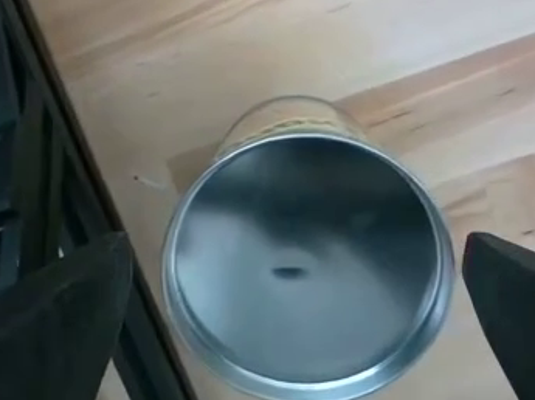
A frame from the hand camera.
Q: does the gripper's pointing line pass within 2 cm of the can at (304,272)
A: yep
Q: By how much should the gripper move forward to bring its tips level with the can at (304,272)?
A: Around 0.007 m forward.
